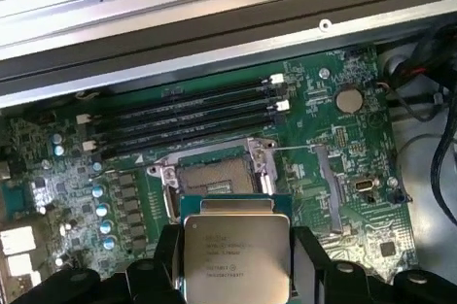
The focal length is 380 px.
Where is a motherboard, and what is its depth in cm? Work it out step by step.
Location: (105, 165)
Edges: (43, 218), (394, 160)
Span in the image = sqrt((394 - 43)**2 + (218 - 160)**2) = 356 px
Physical span ~ 28.2 cm
Distance = focal length * physical span / span in the image = 380 * 28.2 / 356 = 30.1 cm
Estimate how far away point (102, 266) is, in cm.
30.4
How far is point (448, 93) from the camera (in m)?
0.31
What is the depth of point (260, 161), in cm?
29.6
